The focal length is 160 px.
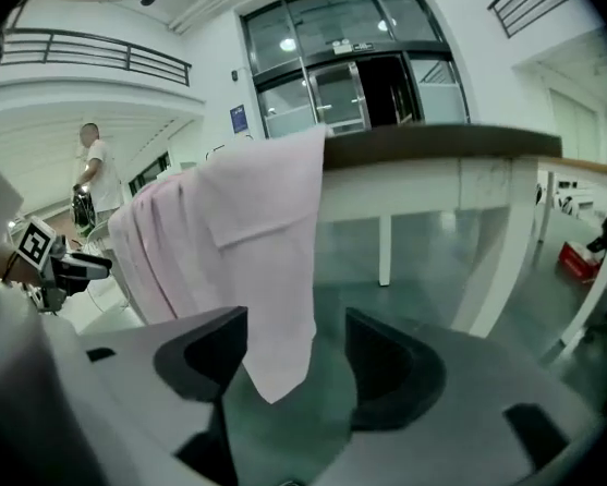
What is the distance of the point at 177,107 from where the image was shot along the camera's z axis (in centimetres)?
170.4

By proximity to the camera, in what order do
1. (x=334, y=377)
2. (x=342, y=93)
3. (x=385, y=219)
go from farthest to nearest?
(x=342, y=93) > (x=385, y=219) > (x=334, y=377)

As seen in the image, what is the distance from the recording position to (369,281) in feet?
3.441

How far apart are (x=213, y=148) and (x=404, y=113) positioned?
356.7 centimetres

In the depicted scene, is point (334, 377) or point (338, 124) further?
point (338, 124)

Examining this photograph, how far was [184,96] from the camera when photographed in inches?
69.01

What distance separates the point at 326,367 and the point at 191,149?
13.184 feet

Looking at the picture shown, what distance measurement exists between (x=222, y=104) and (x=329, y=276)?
3274mm

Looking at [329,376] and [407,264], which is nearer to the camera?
[329,376]

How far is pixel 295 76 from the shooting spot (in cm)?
198.4

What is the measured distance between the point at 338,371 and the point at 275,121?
10.894ft

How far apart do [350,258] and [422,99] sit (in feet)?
9.195

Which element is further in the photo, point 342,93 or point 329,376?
point 342,93

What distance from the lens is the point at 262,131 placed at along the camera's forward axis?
2.425 meters

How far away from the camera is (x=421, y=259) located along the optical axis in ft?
3.656

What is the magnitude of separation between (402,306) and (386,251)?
1.042 feet

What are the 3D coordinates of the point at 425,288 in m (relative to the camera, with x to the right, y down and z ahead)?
(0.735, 0.281, 0.870)

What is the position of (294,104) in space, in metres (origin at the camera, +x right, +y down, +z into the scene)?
(-0.111, -2.359, 2.251)

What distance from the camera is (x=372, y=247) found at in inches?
56.48

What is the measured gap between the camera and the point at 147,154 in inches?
118.95

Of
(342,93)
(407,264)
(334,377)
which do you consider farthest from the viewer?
(342,93)

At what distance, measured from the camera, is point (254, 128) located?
7.368ft

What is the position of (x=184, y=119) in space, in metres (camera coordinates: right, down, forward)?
(-2.395, -2.499, 2.313)
